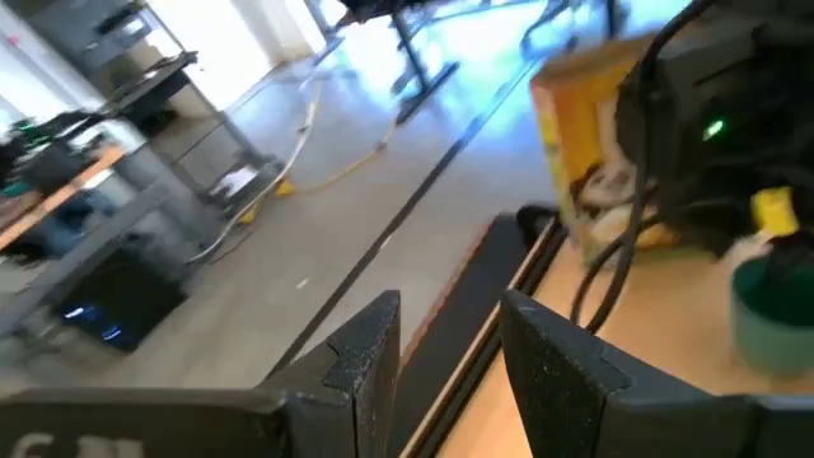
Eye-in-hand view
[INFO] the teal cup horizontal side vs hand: Right
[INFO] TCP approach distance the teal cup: 8 inches
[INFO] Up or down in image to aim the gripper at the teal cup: Down
